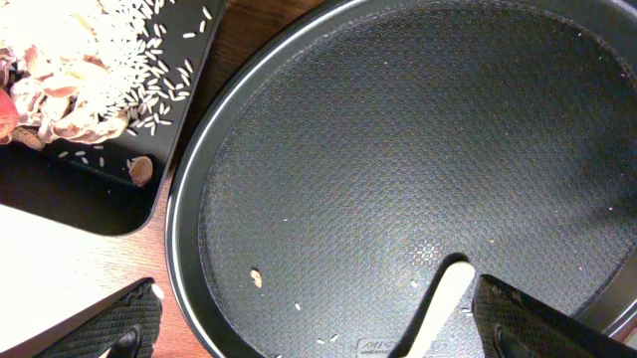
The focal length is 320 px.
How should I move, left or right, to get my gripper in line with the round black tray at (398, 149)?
right

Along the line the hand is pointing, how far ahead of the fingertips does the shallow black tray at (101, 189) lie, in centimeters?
8.7 centimeters

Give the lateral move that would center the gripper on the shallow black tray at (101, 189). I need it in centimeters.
left by 12.1 centimeters

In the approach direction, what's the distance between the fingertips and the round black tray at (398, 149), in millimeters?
121 millimeters

